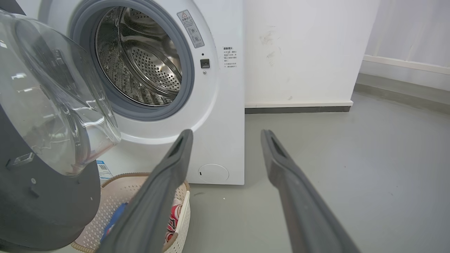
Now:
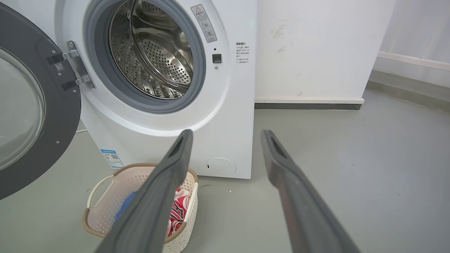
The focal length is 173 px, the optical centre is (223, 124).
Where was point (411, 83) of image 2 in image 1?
[397, 84]
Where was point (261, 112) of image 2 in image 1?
[252, 117]
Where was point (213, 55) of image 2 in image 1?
[201, 60]
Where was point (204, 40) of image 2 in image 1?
[192, 46]
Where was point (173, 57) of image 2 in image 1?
[162, 64]
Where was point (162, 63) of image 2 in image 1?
[152, 71]
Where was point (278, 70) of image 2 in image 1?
[268, 75]
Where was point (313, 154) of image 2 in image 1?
[306, 157]
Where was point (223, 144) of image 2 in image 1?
[214, 150]
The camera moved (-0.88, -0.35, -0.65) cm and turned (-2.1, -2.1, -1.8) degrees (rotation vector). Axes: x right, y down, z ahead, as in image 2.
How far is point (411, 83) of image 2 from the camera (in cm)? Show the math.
Same point in image 1: (397, 84)
Lens distortion: too large to triangulate
Depth by eye: about 125.4 cm
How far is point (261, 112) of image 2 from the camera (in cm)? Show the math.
Same point in image 1: (252, 117)
Lens distortion: small
Without the rotation = (252, 117) rotated by (2.1, 2.1, 1.8) degrees = (259, 112)
Parallax in x = 259 - 261 = -2 px, too small to triangulate
Depth by eye: about 114.1 cm
